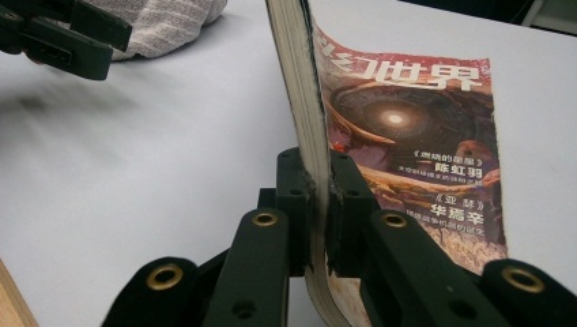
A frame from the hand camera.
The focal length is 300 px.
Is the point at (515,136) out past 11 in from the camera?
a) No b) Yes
a
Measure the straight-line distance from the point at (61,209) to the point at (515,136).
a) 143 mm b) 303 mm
b
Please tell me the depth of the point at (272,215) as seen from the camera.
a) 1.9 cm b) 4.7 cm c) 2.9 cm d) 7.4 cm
d
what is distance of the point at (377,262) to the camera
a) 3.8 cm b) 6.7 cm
b
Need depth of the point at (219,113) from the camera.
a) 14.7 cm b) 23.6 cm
b
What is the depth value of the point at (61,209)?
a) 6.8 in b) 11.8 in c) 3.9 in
a
